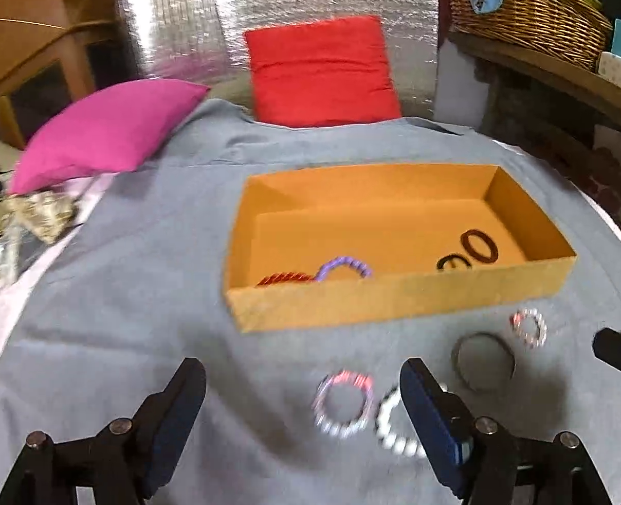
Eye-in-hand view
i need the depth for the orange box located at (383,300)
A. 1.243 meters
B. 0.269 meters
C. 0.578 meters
B
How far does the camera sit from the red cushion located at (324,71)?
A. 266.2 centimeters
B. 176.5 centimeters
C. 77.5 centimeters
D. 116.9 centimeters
C
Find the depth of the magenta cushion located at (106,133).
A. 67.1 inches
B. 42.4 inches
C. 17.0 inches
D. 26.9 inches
C
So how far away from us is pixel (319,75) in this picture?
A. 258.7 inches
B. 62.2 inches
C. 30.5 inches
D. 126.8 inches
C
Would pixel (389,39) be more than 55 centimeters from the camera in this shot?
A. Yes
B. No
A
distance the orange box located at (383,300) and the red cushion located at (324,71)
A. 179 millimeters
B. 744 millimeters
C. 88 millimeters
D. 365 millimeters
B
